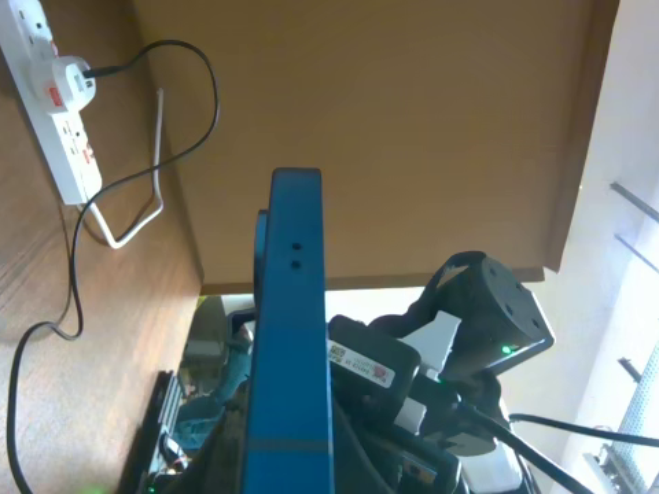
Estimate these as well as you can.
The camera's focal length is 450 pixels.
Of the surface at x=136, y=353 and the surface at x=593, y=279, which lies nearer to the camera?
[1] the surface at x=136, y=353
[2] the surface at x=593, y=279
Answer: 1
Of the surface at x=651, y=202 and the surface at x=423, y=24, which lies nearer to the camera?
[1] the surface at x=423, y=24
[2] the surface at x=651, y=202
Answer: 1
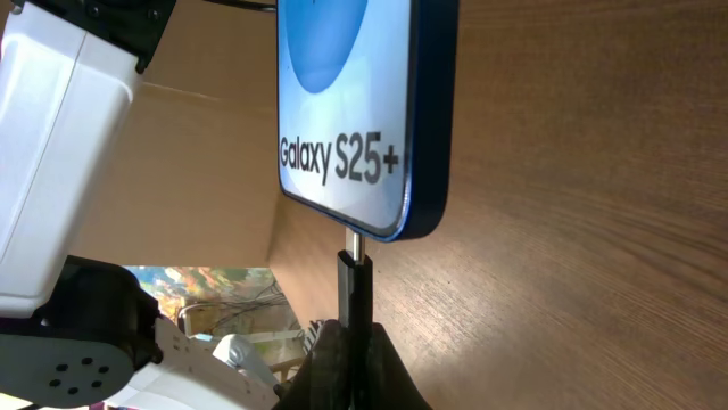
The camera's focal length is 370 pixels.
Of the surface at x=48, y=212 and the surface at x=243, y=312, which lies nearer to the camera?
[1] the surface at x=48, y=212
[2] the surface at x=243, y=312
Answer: 1
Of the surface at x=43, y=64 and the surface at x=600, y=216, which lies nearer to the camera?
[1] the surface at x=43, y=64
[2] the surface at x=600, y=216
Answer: 1
